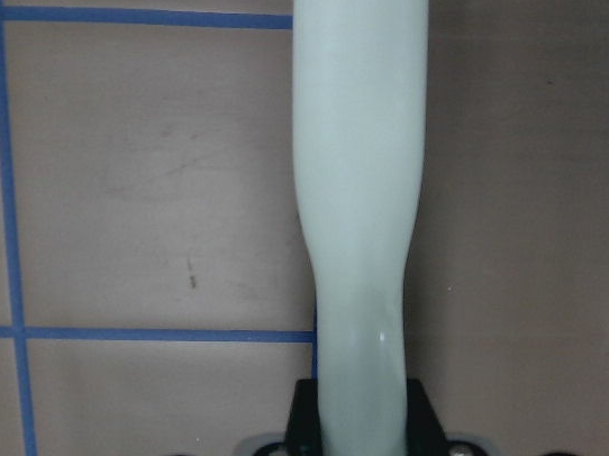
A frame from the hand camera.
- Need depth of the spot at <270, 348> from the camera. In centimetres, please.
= 42.6
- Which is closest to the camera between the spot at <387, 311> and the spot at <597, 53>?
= spot at <387, 311>
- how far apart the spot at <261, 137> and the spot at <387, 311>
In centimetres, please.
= 26.7
